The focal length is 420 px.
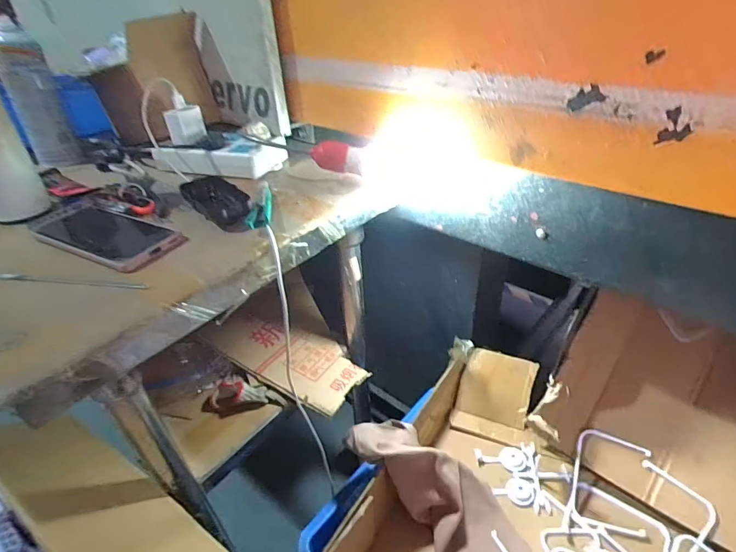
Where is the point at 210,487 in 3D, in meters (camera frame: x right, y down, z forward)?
(-0.222, 0.298, 0.595)

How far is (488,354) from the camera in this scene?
0.81 meters

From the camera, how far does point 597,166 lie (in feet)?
1.27

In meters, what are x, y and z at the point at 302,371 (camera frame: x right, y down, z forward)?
(-0.109, 0.159, 0.702)

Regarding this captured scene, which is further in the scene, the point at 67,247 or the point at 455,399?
the point at 455,399

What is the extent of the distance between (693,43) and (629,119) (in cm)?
6.4

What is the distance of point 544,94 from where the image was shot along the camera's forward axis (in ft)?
1.28

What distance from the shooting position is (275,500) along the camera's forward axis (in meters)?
0.98

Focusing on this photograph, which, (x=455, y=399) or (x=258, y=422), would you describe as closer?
(x=258, y=422)

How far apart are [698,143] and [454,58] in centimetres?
23.0

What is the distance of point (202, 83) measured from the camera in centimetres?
67.3

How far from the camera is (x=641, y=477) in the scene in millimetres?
648

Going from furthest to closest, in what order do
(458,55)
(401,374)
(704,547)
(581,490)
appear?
(401,374)
(581,490)
(704,547)
(458,55)

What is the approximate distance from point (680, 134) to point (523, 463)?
0.58 metres

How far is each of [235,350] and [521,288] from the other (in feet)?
3.91

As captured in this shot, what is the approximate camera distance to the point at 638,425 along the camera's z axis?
26.46 inches

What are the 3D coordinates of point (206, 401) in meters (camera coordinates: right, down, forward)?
(-0.263, 0.203, 0.687)

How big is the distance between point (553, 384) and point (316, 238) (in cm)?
43.2

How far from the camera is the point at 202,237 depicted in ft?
1.53

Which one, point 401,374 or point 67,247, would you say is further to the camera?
point 401,374

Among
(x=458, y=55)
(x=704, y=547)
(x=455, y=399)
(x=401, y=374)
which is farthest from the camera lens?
(x=401, y=374)

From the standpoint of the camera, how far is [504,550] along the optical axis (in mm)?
625

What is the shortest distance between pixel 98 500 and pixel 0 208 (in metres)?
0.40
